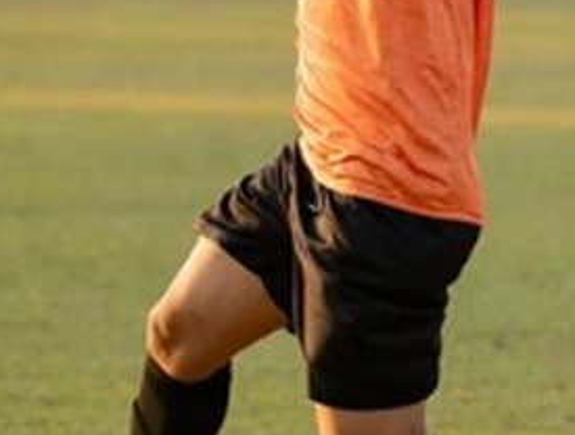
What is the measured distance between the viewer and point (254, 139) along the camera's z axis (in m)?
29.4

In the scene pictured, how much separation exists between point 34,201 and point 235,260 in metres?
13.1

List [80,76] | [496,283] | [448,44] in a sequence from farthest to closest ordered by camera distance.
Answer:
[80,76]
[496,283]
[448,44]

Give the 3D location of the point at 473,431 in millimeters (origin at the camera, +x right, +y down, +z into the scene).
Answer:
(491, 566, 16922)

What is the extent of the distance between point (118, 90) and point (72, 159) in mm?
5465

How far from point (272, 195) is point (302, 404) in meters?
5.28

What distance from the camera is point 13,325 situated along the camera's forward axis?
20.3m

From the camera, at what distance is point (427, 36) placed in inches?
458

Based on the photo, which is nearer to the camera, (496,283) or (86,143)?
(496,283)

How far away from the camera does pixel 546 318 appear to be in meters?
20.6

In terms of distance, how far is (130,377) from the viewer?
60.8 ft

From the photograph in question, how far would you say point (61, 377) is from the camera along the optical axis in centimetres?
1849

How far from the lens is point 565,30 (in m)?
41.0

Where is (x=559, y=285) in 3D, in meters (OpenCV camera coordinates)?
(0.93, 0.23, 21.88)

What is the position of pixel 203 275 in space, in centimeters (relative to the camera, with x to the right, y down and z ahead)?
(-17, 11, 1279)

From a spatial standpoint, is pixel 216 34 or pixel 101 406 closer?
pixel 101 406

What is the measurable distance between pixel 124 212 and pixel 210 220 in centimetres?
1224

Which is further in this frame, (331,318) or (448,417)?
(448,417)

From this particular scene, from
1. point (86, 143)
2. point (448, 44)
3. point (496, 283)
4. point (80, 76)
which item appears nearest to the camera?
point (448, 44)

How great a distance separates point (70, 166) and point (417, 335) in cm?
1636

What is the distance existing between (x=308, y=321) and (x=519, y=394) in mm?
6212

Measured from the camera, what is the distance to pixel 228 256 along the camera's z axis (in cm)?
1280

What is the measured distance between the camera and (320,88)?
11804 mm
